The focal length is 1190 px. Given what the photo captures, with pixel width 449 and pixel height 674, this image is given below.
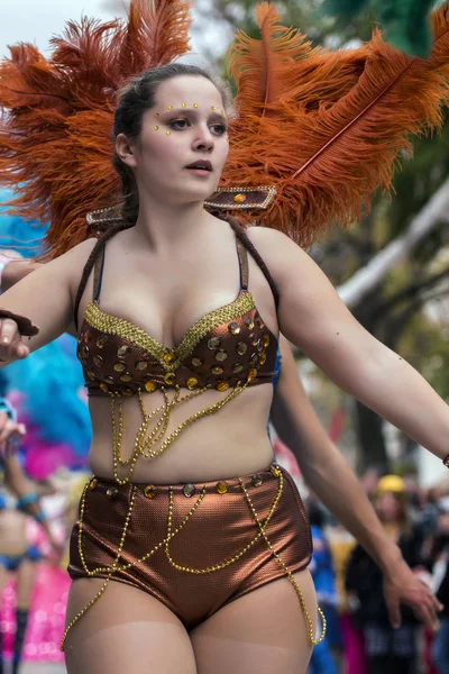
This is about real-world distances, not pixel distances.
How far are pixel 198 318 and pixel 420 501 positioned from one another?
10.7m

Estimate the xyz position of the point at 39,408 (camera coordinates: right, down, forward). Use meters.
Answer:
(-1.22, 0.47, 7.85)

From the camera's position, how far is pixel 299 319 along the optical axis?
322cm

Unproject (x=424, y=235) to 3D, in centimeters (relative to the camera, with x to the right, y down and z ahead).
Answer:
(189, -96, 1126)

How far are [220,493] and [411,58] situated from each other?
145 cm

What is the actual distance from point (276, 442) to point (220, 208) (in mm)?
4778

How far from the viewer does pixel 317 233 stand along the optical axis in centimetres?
380

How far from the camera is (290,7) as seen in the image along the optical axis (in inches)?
581

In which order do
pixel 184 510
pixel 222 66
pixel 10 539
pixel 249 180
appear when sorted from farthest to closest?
pixel 222 66 → pixel 10 539 → pixel 249 180 → pixel 184 510

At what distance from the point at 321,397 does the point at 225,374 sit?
3980cm

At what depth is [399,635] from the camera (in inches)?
334

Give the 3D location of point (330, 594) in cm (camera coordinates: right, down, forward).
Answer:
(80, 195, 902)

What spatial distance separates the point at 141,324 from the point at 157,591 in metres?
0.69

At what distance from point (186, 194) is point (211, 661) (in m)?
1.20

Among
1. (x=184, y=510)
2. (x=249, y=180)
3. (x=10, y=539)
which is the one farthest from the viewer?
(x=10, y=539)

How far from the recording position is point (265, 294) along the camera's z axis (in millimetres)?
3221

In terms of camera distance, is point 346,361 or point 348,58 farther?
point 348,58

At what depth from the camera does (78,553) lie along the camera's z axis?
3160mm

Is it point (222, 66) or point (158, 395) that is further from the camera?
point (222, 66)

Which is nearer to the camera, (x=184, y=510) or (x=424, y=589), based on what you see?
(x=184, y=510)

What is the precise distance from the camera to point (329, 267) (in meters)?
18.5

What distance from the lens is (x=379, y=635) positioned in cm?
850

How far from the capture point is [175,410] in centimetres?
309
